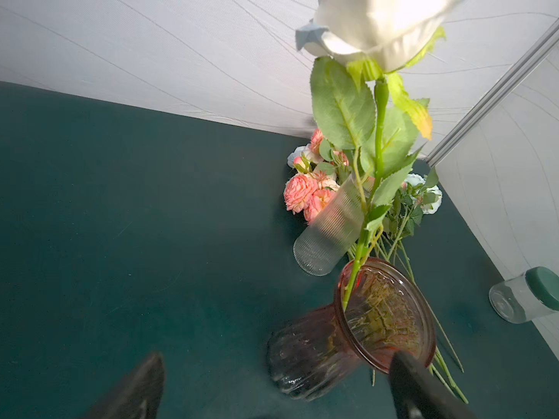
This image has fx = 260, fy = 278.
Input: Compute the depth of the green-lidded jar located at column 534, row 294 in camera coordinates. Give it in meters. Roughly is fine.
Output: Roughly 0.51 meters from the viewpoint.
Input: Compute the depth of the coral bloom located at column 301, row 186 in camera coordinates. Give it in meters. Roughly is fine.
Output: Roughly 0.49 meters from the viewpoint.
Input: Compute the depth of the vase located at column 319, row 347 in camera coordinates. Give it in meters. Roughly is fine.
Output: Roughly 0.27 meters from the viewpoint.
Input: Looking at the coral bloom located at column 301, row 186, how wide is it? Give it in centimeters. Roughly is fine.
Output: 5 centimeters
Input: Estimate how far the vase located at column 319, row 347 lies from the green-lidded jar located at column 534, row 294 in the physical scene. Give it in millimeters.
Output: roughly 531 millimeters
